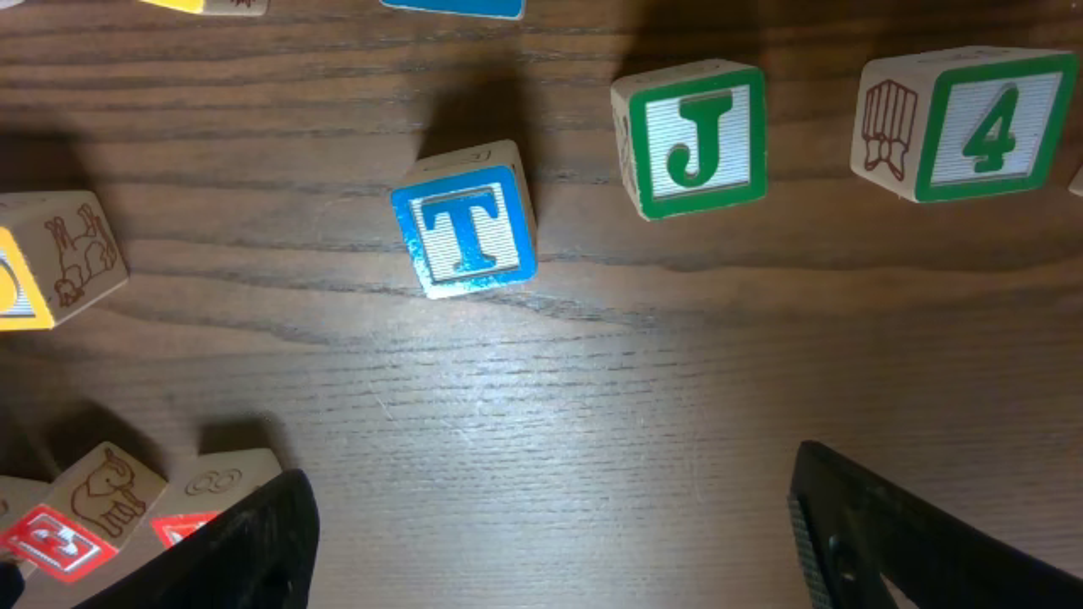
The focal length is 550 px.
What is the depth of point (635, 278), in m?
0.172
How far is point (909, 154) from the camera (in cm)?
12.8
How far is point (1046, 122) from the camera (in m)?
0.121
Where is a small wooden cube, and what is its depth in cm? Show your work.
Pixel: (461, 197)
Edge pixels: (403, 237), (530, 207)
Span in the image = sqrt((530 - 403)^2 + (237 - 207)^2) = 130 px
Real span: about 3.2 cm
Depth = focal length * real span / span in the image = 550 * 3.2 / 130 = 13.5 cm
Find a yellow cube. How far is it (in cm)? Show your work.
Pixel: (61, 263)
Edge pixels: (64, 192), (64, 320)
Span in the image = 320 - 192 = 128 px
Real span: about 3.6 cm
Depth = focal length * real span / span in the image = 550 * 3.6 / 128 = 15.5 cm
